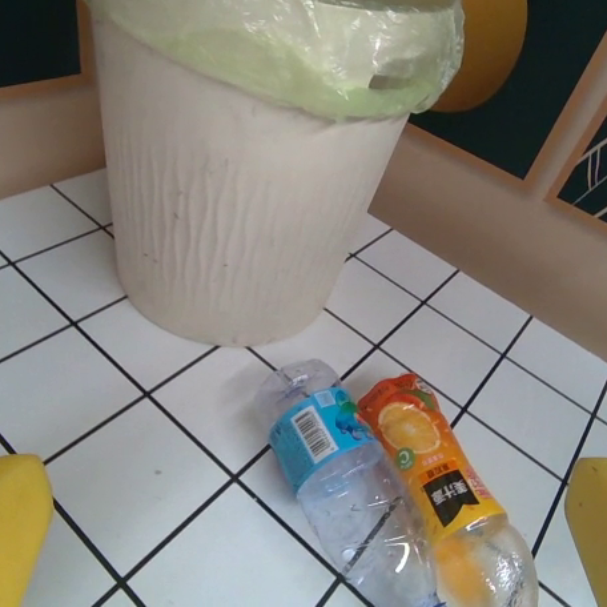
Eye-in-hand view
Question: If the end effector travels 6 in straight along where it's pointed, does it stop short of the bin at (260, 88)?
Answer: yep

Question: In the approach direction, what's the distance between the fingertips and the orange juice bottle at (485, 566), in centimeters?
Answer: 15

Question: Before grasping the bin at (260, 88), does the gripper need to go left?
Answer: yep

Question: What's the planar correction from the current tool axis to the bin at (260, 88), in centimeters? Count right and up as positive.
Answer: -3, 4

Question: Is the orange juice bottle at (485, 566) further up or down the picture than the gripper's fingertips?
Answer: down

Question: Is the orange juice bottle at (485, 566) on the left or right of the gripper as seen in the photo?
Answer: right

